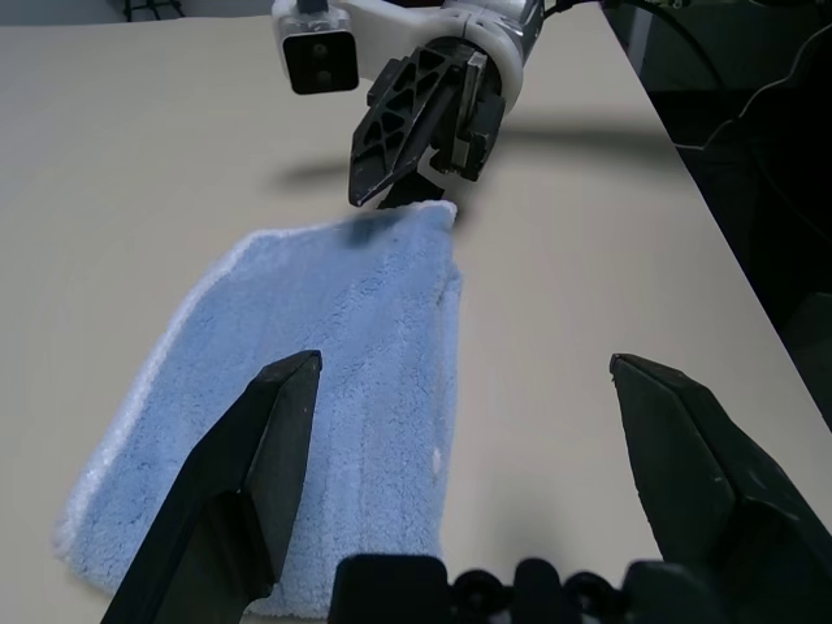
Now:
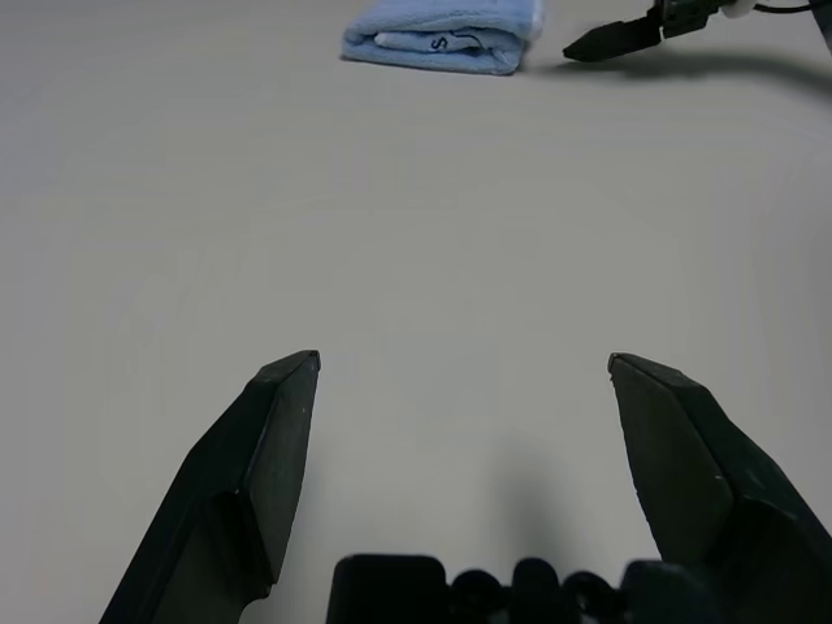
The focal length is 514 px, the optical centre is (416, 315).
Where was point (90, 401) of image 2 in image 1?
out of view
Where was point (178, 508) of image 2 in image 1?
on the gripper
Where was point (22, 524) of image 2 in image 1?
out of view
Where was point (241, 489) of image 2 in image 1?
on the gripper
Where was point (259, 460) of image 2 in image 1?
on the gripper
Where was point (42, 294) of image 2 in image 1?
out of view
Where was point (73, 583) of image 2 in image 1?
out of view
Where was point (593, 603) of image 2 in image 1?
on the gripper
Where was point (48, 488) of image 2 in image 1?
out of view
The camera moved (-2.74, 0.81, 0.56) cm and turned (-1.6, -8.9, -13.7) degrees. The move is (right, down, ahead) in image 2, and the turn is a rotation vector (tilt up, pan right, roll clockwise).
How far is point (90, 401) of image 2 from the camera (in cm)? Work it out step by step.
Match in image 1: out of view, so can't triangulate
Depth ≈ 19.5 cm
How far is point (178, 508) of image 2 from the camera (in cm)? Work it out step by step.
Match in image 1: it moves with the camera, so can't triangulate
Depth ≈ 6.8 cm
